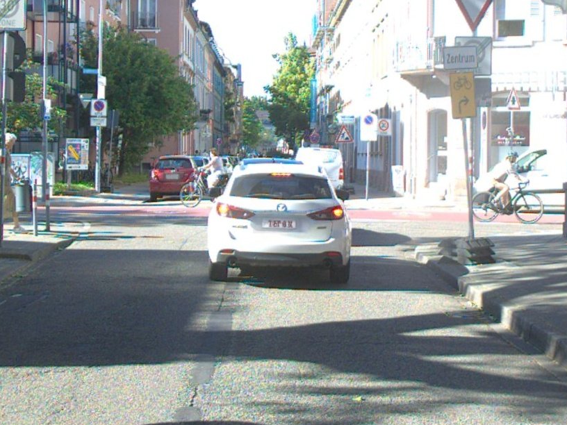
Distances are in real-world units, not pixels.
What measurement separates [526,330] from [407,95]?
3208 centimetres

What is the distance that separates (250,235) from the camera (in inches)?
538

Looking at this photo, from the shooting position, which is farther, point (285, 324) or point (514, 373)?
point (285, 324)

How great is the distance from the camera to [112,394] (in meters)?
7.50

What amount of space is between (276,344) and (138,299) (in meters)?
3.36

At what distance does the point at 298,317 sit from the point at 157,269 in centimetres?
503

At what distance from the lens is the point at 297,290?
531 inches

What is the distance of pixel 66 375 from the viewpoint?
824cm

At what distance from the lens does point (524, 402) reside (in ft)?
24.4

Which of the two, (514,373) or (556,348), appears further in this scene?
(556,348)

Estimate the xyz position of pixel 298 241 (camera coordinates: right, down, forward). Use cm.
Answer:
(18, 33, 1359)

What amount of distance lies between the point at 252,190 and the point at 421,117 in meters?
26.0

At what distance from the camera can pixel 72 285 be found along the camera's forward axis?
13938 millimetres

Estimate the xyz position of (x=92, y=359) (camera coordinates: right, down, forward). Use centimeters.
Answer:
(-149, 109, 883)

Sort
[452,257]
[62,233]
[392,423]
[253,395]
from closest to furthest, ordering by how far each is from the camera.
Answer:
[392,423] → [253,395] → [452,257] → [62,233]

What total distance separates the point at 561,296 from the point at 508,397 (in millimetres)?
4176

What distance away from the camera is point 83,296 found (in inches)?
508

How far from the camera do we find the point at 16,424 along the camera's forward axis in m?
6.62

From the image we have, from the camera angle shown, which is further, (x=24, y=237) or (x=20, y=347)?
(x=24, y=237)

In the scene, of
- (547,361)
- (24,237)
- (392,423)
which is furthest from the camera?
(24,237)

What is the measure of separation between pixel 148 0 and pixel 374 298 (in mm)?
66566

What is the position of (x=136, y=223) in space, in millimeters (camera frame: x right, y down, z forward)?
(-3210, 221, 24603)

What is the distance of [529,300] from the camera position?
1165 centimetres
